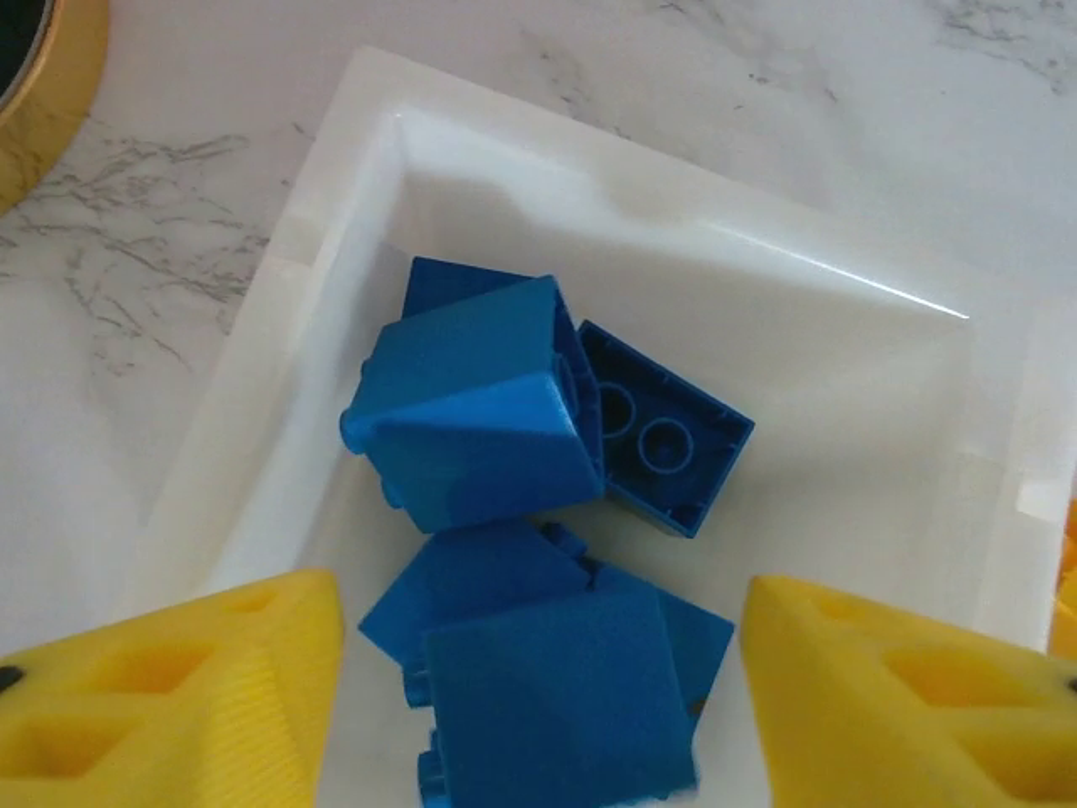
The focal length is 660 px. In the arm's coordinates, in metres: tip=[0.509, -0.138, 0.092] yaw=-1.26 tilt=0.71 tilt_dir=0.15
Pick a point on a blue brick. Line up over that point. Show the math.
Blue brick: pixel (564, 699)
Spot straight below the gripper: (533, 597)
Error right in the picture ≈ 0.006 m
Error up in the picture ≈ -0.015 m
Picture right, in the arm's axes = (cos(yaw), sin(yaw)) = (cos(-1.26), sin(-1.26)) = (0.306, -0.952)
Picture up, in the arm's axes = (-sin(yaw), cos(yaw)) = (0.952, 0.306)
Move = error right × picture right + error up × picture up = 0.006 × (0.306, -0.952) + (-0.015) × (0.952, 0.306) = (-0.012, -0.010) m
Goal = tip + move = (0.509, -0.138) + (-0.012, -0.010) = (0.497, -0.148) m
Distance to move = √((-0.012)² + (-0.010)²) = 0.016 m
Already lined up (within 0.02 m)? 0.016 < 0.02, so yes
